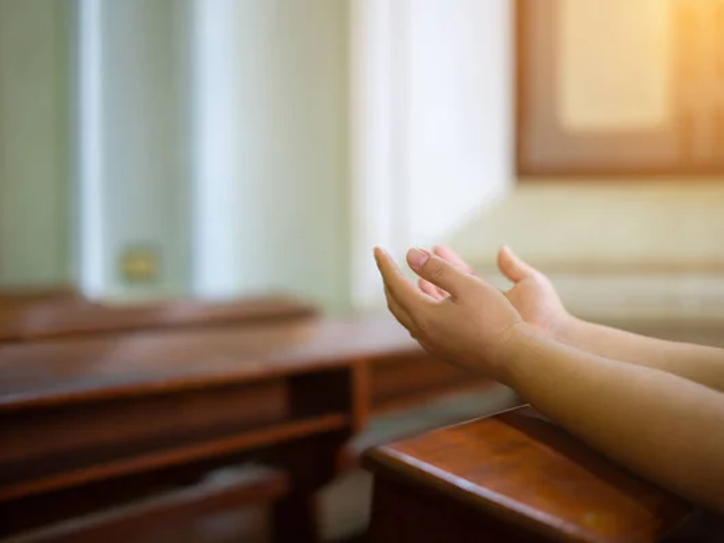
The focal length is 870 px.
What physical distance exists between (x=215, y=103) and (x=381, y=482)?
1.76 meters

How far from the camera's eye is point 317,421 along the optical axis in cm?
125

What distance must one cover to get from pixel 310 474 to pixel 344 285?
0.82 meters

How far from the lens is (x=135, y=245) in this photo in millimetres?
2304

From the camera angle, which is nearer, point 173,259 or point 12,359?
point 12,359

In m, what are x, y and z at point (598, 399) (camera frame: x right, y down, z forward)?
(0.15, 0.08, 0.57)

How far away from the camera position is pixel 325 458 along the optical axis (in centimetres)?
130

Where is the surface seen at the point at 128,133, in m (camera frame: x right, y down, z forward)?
(-0.62, -0.37, 2.29)

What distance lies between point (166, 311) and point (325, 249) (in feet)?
1.66

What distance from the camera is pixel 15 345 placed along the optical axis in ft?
4.32

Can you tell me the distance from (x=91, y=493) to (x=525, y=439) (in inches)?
24.5

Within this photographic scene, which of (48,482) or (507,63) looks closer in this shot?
(48,482)

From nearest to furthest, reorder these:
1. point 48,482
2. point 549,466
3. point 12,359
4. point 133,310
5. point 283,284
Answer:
point 549,466 < point 48,482 < point 12,359 < point 133,310 < point 283,284

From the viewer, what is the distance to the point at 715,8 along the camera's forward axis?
1681mm

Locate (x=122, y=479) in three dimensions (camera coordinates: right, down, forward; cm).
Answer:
(-29, 26, 106)

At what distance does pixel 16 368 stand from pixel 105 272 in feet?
4.23

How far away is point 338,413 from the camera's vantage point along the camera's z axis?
4.21 ft

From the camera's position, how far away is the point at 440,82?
6.61 ft

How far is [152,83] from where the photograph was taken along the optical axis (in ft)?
7.45

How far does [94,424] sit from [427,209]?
1196 millimetres

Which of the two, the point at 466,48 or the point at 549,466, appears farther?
the point at 466,48

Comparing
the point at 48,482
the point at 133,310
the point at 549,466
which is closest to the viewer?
the point at 549,466

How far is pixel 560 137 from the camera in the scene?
201cm
